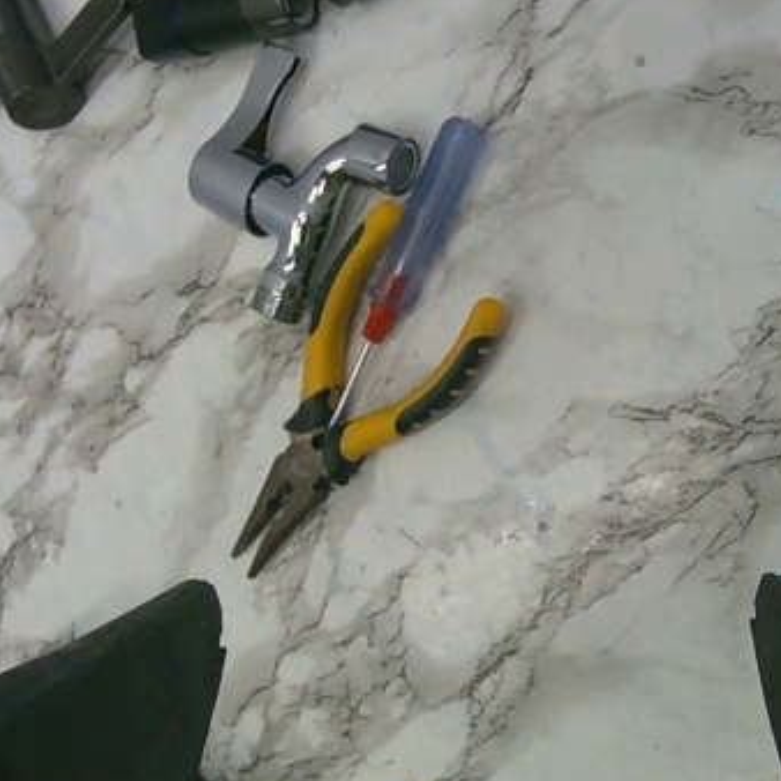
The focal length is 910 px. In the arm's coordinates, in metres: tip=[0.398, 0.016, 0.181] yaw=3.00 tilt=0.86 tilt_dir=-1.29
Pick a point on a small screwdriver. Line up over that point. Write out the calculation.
Small screwdriver: pixel (460, 139)
Going straight down, the gripper lands at: (726, 490)
Error right in the image ≈ -0.088 m
Error up in the image ≈ 0.119 m
Image right, in the arm's axes = (cos(yaw), sin(yaw)) = (cos(3.00), sin(3.00)) = (-0.990, 0.141)
Image up, in the arm's axes = (-sin(yaw), cos(yaw)) = (-0.141, -0.990)
Move = error right × image right + error up × image up = -0.088 × (-0.990, 0.141) + 0.119 × (-0.141, -0.990) = (0.070, -0.130) m
Goal = tip + move = (0.398, 0.016) + (0.070, -0.130) = (0.468, -0.114) m
Length of the move = √(0.070² + (-0.130)²) = 0.148 m
Lined up before the move (within 0.02 m)? 0.148 ≥ 0.02, so no
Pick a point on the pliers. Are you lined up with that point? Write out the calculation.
Pliers: pixel (322, 456)
Going straight down, the gripper lands at: (726, 490)
Error right in the image ≈ -0.152 m
Error up in the image ≈ 0.010 m
Image right, in the arm's axes = (cos(yaw), sin(yaw)) = (cos(3.00), sin(3.00)) = (-0.990, 0.141)
Image up, in the arm's axes = (-sin(yaw), cos(yaw)) = (-0.141, -0.990)
Move = error right × image right + error up × image up = -0.152 × (-0.990, 0.141) + 0.010 × (-0.141, -0.990) = (0.149, -0.031) m
Goal = tip + move = (0.398, 0.016) + (0.149, -0.031) = (0.547, -0.015) m
Length of the move = √(0.149² + (-0.031)²) = 0.152 m
Lined up (within 0.02 m)? 0.152 ≥ 0.02, so no
